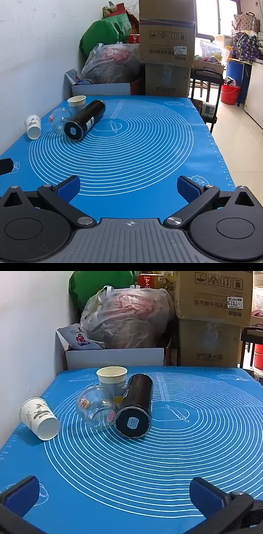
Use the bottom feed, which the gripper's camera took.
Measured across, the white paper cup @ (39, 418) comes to 5.8 cm.
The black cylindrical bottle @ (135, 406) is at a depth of 40.8 cm.
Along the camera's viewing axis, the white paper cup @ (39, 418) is 42.0 cm out.
